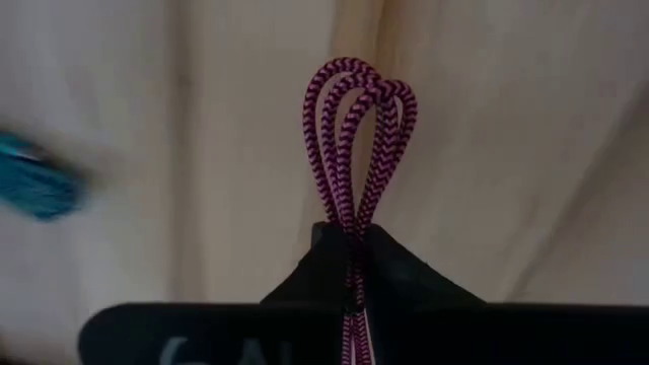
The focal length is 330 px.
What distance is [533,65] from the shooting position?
0.337 feet

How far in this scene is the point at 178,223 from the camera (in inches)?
6.12

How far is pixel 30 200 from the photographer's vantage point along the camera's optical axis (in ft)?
0.50

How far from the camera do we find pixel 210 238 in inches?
6.17

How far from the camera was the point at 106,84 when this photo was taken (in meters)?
0.13

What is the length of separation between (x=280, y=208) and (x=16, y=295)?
0.19 metres

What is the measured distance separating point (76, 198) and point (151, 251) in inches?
1.69

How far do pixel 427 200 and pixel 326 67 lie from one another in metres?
0.07

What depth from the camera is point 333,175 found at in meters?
0.10

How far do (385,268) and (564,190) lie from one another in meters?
0.09

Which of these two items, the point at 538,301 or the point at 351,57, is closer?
the point at 351,57

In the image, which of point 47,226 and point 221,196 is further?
point 47,226

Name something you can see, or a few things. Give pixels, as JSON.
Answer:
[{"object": "magenta braided USB-C cable", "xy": [354, 132]}]

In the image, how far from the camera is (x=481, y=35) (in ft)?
0.33

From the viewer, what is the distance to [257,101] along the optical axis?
0.12 metres

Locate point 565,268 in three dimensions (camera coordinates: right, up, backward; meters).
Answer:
(0.099, -0.034, -0.135)

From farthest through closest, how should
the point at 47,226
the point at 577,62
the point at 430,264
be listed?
the point at 47,226
the point at 430,264
the point at 577,62

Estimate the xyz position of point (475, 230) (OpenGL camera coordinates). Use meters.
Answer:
(0.060, -0.018, -0.133)
